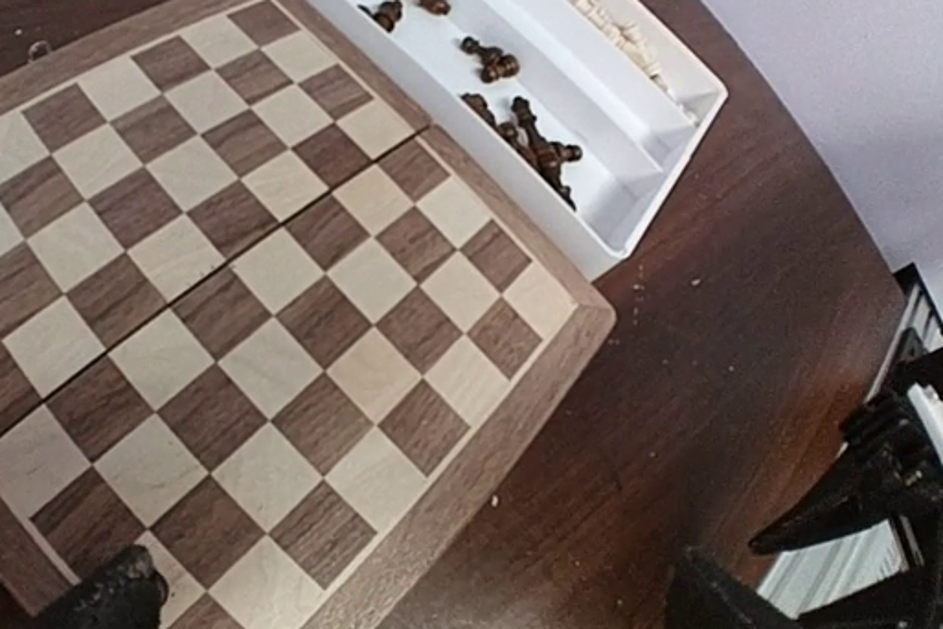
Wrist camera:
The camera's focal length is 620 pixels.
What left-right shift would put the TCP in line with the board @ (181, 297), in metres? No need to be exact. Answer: I'd say 0.09 metres to the left.
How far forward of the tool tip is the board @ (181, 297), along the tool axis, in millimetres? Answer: 142 millimetres or so.
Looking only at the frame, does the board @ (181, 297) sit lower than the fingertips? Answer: No.
